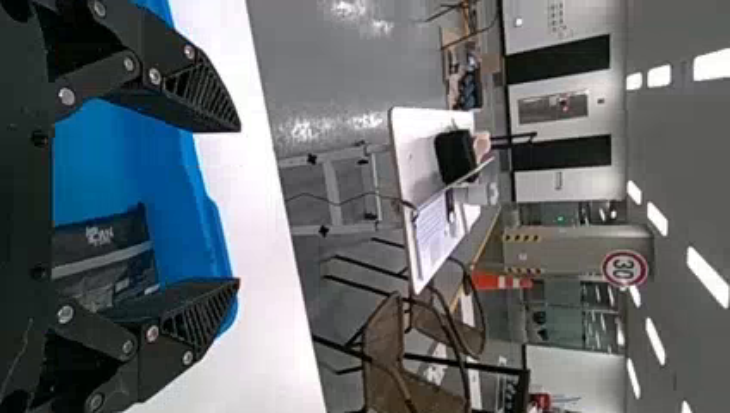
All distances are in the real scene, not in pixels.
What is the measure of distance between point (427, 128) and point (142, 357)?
1.352 m

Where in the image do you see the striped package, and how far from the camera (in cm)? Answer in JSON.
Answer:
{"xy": [105, 258], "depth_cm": 28.4}

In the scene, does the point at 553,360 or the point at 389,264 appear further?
the point at 553,360

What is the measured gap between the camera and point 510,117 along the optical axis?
9538 millimetres

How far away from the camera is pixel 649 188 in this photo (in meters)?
6.706

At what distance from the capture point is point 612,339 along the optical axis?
9.305 m

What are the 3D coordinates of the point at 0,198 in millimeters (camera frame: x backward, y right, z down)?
(-77, -76, -1)

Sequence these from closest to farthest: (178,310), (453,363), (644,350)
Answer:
(178,310) → (453,363) → (644,350)

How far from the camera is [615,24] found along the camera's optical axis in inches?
317.43

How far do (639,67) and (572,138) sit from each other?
209.7 centimetres

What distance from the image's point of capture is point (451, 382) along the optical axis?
163.65 inches

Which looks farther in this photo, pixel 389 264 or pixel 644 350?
pixel 644 350

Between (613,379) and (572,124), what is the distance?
634.8 centimetres

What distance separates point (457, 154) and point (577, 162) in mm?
8959

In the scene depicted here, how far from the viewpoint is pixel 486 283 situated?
15.611ft

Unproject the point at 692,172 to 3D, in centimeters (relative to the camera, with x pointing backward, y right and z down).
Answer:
(-472.1, 419.0, -41.3)

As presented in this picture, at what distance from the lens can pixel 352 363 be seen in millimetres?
2204

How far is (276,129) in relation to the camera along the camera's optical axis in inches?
68.03
